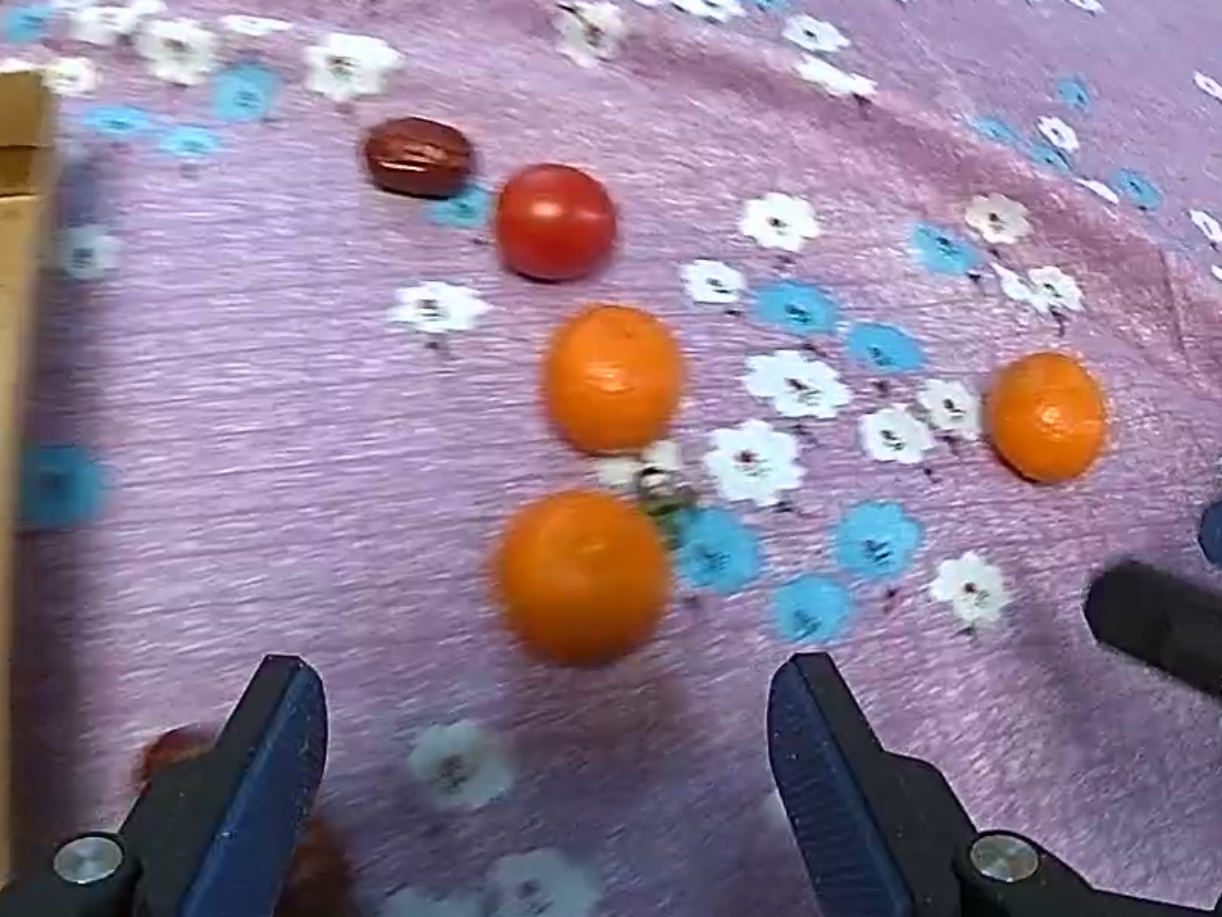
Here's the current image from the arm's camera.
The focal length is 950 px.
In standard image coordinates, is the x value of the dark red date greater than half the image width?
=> No
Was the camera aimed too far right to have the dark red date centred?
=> Yes
